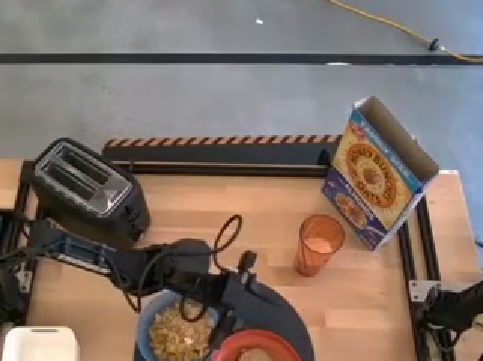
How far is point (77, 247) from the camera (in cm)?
73.7
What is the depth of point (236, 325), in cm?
81.6
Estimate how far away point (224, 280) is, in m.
0.785
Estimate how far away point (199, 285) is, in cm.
81.9
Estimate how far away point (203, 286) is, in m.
0.819
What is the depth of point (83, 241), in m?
0.748
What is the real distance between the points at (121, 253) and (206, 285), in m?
0.154
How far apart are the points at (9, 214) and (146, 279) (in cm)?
23.5
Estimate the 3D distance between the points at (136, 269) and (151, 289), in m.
0.041
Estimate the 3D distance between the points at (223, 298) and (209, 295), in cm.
5.0
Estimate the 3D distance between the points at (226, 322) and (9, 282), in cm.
42.9
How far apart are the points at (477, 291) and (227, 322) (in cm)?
42.1
